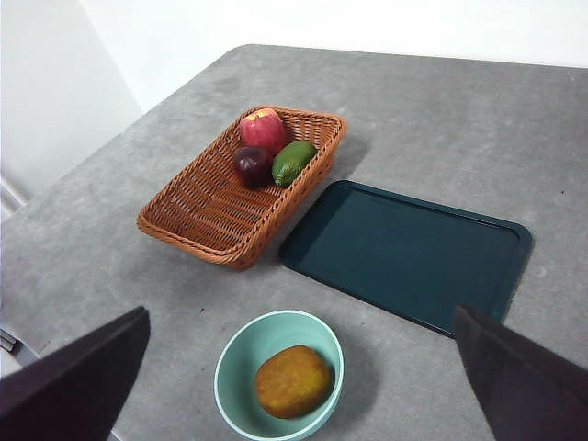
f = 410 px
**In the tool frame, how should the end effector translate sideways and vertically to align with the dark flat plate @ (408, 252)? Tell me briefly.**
You'd move 13 cm right and 14 cm down.

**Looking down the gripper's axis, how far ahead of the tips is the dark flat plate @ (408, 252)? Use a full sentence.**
The remaining forward travel before the fingers are even with the dark flat plate is 34 cm.

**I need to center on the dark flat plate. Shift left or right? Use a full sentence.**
To line up with the dark flat plate, the gripper must shift right.

